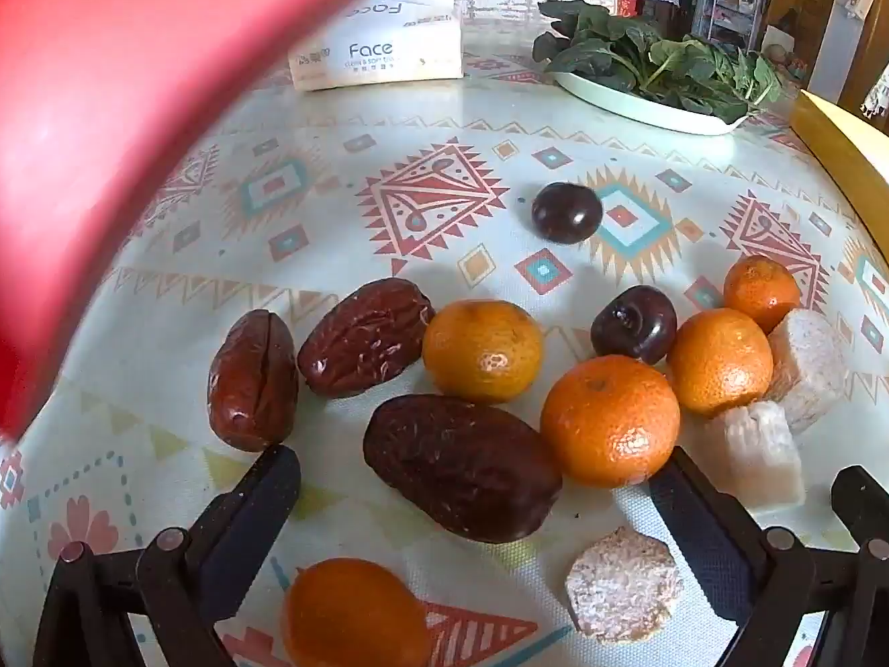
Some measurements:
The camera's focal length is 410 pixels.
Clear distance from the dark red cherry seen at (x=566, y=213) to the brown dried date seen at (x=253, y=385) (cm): 10.1
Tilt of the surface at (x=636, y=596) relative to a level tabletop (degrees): 0
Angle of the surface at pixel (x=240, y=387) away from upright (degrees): 83
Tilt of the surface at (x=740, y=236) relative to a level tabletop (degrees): 0
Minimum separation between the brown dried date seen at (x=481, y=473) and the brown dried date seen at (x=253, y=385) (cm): 2.3
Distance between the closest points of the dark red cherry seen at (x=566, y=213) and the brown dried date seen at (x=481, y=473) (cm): 8.3
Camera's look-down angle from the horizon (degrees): 55
